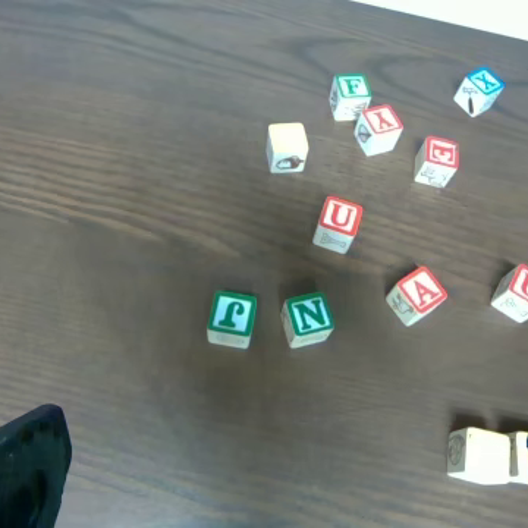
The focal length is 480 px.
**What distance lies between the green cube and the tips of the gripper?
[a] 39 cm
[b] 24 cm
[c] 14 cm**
[b]

